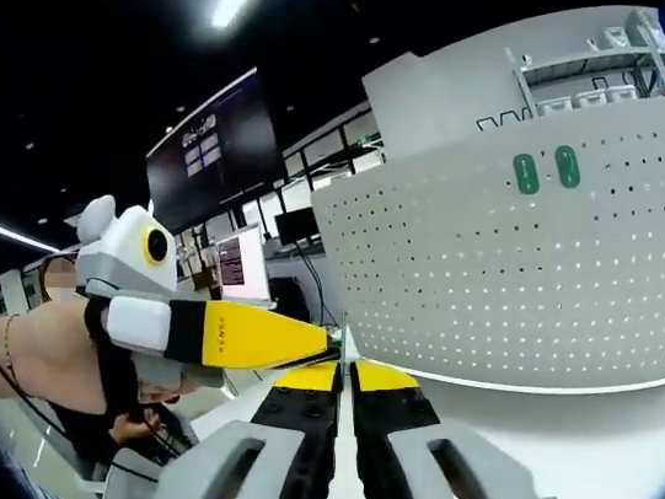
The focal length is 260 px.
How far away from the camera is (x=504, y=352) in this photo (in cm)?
29.0

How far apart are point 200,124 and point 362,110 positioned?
11.395 ft

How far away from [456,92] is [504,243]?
2765 millimetres

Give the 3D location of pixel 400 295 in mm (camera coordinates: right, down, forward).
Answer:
(108, 75, 405)

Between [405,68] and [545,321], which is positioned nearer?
[545,321]

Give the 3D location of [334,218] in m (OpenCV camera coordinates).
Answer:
(0.004, -0.055, 0.458)

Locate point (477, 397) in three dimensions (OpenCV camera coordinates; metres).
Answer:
(0.223, 0.235, 0.313)

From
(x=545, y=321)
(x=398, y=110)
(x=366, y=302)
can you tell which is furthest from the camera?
(x=398, y=110)

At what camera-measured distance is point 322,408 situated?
0.069m

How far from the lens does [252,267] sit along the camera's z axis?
0.770 metres

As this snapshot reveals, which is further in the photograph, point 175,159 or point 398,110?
point 398,110

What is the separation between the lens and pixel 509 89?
1.771 metres

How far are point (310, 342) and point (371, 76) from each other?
3311 mm

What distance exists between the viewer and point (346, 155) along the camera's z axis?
411.3 cm

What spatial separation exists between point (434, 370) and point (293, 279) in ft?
7.991

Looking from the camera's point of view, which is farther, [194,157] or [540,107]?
[540,107]

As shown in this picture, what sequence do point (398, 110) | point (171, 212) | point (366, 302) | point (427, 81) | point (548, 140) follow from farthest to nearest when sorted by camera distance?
point (398, 110) > point (427, 81) > point (171, 212) > point (366, 302) > point (548, 140)

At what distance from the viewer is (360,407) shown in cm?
6.9

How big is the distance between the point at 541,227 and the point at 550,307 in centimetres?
10.2

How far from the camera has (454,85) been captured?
2152mm

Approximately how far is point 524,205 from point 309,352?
270mm

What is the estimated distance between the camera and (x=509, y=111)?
73.52 inches

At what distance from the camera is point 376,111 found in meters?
2.725
